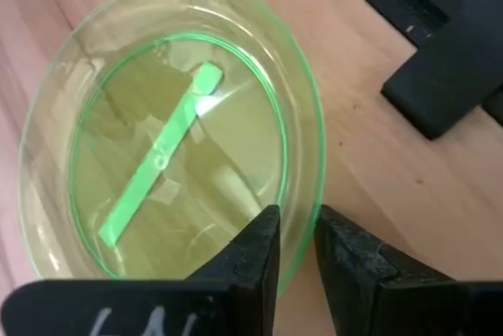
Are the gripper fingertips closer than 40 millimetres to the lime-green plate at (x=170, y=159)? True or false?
false

